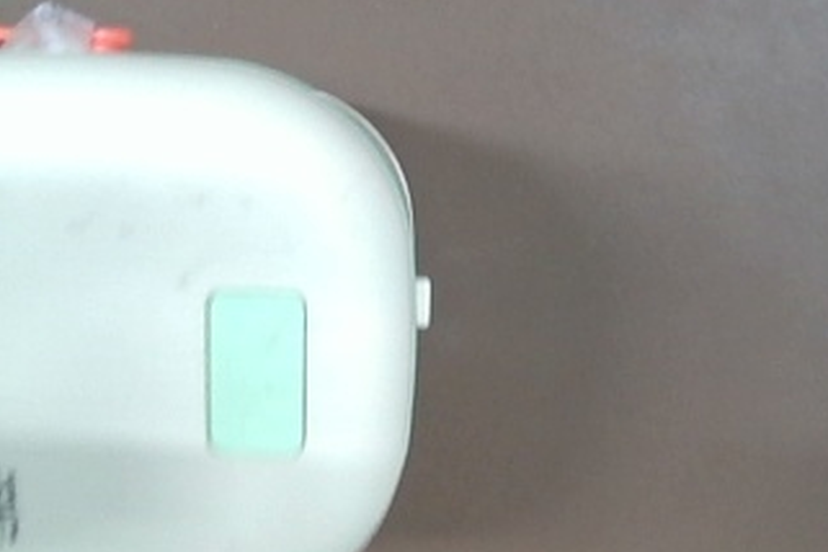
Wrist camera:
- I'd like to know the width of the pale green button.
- 1 inch
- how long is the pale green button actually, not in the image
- 2 inches
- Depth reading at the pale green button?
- 10 inches
